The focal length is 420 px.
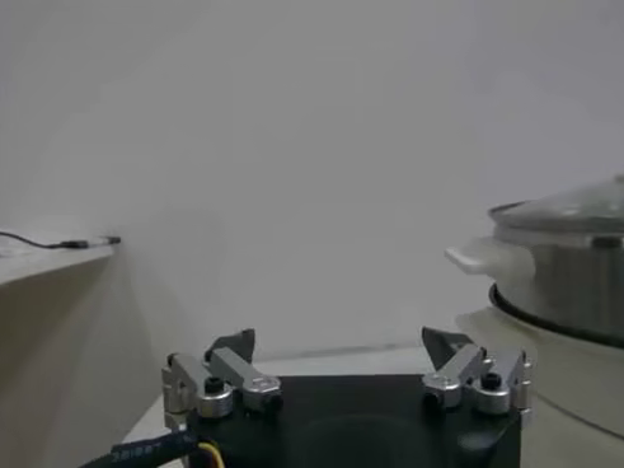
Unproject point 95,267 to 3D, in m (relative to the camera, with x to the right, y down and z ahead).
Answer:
(-0.347, 0.054, 0.673)

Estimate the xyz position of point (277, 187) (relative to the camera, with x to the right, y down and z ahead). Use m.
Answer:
(-0.053, -0.071, 0.647)

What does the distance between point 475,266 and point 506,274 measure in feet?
0.068

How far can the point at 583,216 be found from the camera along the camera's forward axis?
233mm

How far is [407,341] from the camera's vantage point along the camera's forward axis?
654 mm

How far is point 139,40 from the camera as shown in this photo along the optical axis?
63.7cm

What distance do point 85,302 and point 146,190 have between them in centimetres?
20.9

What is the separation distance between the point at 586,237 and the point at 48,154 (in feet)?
2.391

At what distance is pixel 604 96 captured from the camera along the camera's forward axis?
23.69 inches

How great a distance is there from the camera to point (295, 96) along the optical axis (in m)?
0.632

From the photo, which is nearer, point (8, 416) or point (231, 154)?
point (231, 154)

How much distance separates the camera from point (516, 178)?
2.043ft

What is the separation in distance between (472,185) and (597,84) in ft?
0.752

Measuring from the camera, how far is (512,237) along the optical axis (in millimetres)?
288

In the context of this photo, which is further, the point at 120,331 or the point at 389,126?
the point at 120,331

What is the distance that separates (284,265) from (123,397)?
0.346 meters

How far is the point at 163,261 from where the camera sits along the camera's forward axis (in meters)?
0.667

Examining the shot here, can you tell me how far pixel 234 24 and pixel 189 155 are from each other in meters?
0.206

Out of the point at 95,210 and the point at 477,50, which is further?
the point at 95,210

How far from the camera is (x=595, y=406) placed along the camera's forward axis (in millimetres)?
245

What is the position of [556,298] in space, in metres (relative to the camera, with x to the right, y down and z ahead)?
(0.153, 0.040, 0.258)
